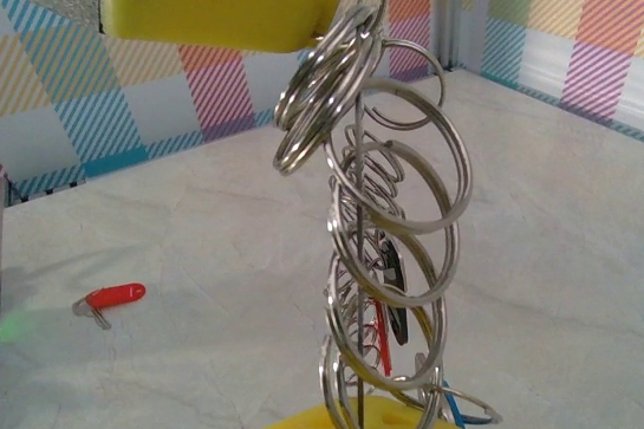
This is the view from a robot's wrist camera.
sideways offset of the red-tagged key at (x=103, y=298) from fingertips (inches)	8.7 left
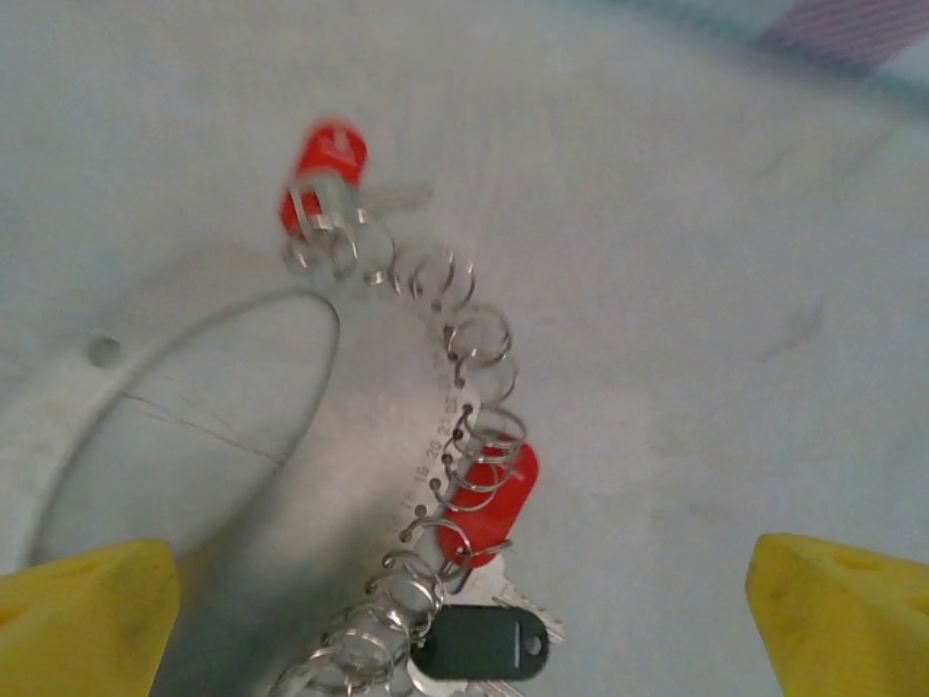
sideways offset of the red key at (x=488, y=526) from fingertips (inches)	0.4 right
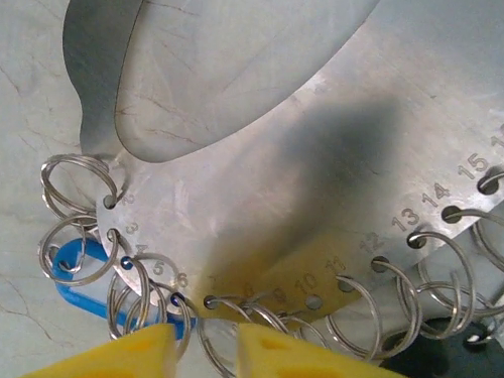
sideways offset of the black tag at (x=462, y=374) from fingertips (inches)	2.3 right
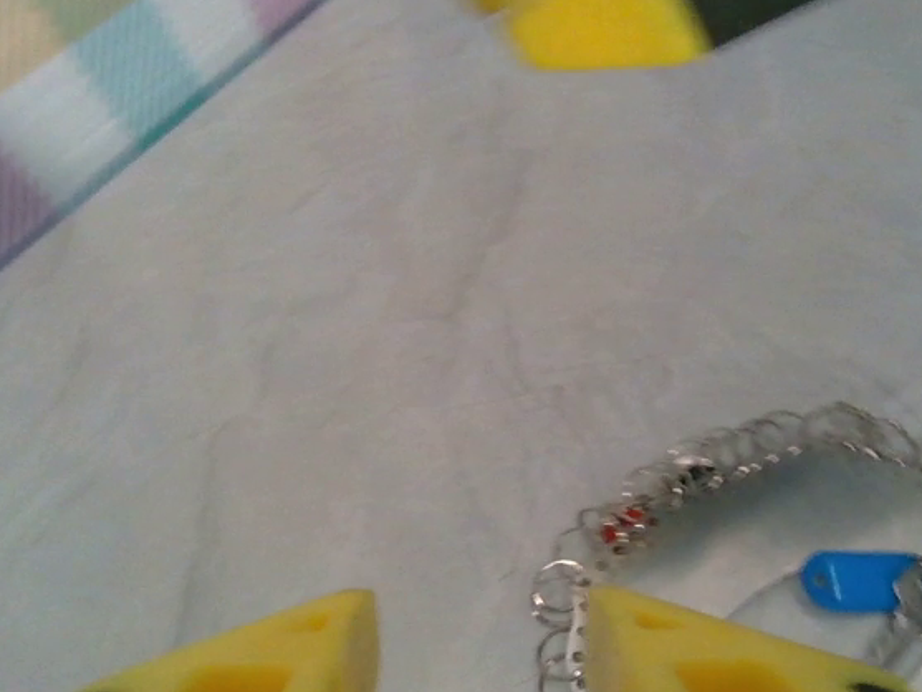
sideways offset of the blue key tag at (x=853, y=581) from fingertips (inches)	5.6 right
